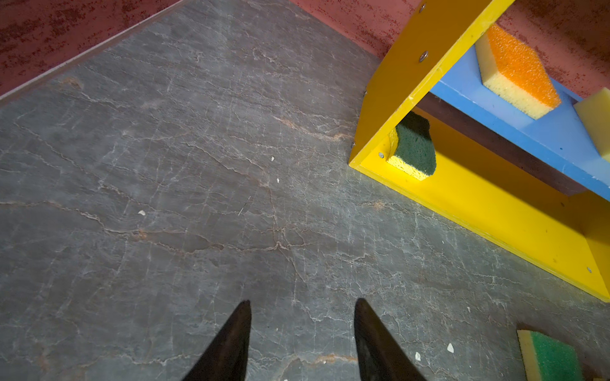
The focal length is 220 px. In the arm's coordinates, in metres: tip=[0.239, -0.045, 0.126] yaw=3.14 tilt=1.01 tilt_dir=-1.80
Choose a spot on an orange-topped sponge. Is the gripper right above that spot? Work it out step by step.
Orange-topped sponge: at (513, 74)
Going straight down, the gripper lands at: (256, 315)
Gap right in the picture ≈ 0.198 m
Gap up in the picture ≈ 0.183 m
Picture right, in the arm's axes = (cos(yaw), sin(yaw)) = (cos(3.14), sin(3.14)) = (-1.000, 0.002)
Picture up, in the arm's axes = (-sin(yaw), cos(yaw)) = (-0.002, -1.000)
Move = gap right * picture right + gap up * picture up = 0.198 * (-1.000, 0.002) + 0.183 * (-0.002, -1.000) = (-0.198, -0.183) m
Target = tip + move = (0.239, -0.045) + (-0.198, -0.183) = (0.041, -0.228) m
Length of the move = sqrt((-0.198)^2 + (-0.183)^2) = 0.270 m
Lined up (within 0.02 m)? 0.270 >= 0.02, so no
